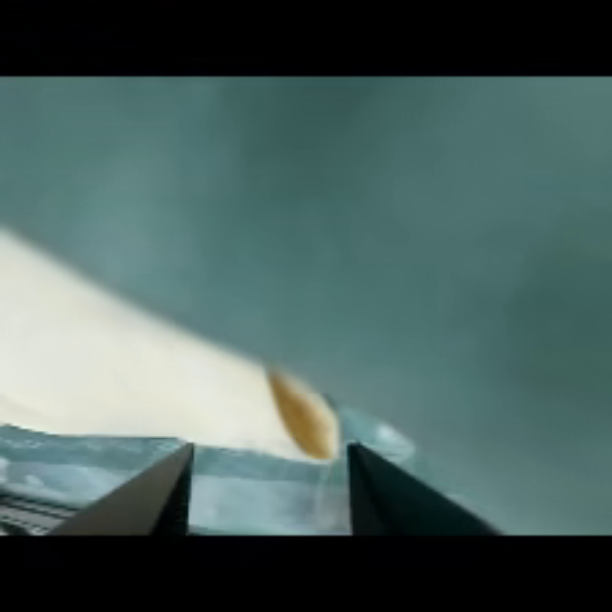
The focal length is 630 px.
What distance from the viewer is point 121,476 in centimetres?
40.1
